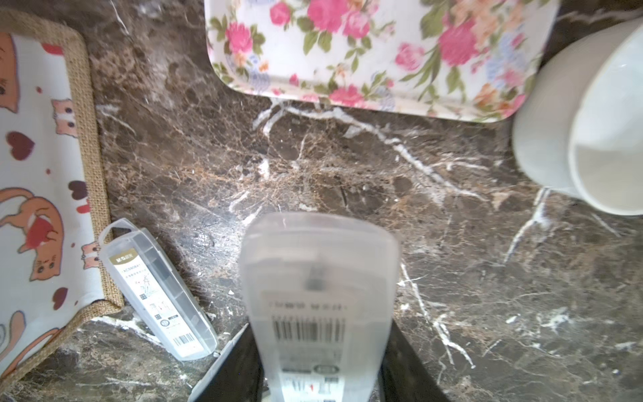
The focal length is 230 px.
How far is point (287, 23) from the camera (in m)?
0.150
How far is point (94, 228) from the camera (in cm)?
19.0
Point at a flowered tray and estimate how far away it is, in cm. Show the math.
Pixel: (445, 59)
Endpoints: (210, 60), (539, 60)
Size in the image = 539 - 210 = 329 px
Physical size: about 21.3 cm
Distance from the camera = focal length * physical size / size in the image = 230 * 21.3 / 329 = 14.9 cm
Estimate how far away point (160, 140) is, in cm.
17.5
